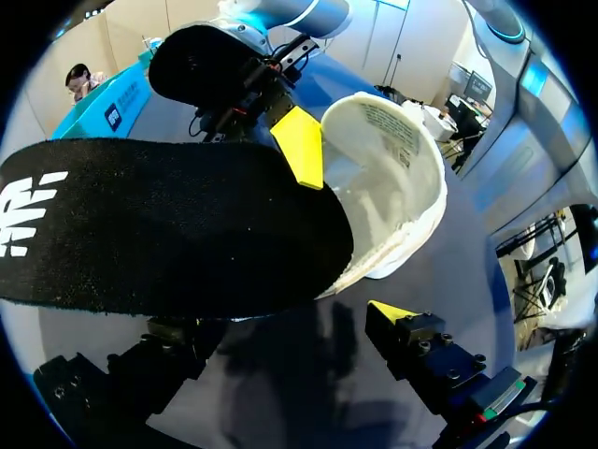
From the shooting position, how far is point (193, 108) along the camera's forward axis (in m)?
0.322

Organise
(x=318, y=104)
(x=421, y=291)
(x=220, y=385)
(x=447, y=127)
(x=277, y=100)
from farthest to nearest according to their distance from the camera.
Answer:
1. (x=447, y=127)
2. (x=318, y=104)
3. (x=421, y=291)
4. (x=220, y=385)
5. (x=277, y=100)

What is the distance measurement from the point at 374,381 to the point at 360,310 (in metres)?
0.082

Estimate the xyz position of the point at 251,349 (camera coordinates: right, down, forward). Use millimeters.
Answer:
(-43, 113, 157)

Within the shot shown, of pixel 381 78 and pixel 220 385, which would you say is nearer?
pixel 220 385

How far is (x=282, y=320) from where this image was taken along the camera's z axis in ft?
0.564

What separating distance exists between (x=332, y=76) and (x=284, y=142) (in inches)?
20.31

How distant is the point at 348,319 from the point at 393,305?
0.054 m

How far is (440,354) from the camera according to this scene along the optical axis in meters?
0.044

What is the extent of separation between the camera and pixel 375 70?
1500 millimetres

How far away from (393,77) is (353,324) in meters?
2.494

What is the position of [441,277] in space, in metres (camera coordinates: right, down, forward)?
(0.183, 0.062, 0.197)

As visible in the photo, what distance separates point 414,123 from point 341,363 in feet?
0.649

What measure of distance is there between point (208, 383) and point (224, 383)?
0.017 meters

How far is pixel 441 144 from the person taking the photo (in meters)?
1.620

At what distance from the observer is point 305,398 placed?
0.448ft

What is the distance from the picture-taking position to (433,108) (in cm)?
156.2

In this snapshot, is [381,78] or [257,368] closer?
[257,368]

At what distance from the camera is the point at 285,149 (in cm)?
8.9

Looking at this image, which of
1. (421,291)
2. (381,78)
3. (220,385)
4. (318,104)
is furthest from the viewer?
(381,78)

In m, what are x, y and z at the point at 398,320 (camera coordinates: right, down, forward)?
(0.042, 0.038, 0.068)

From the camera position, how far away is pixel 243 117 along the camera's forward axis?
0.121m

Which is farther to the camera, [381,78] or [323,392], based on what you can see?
[381,78]
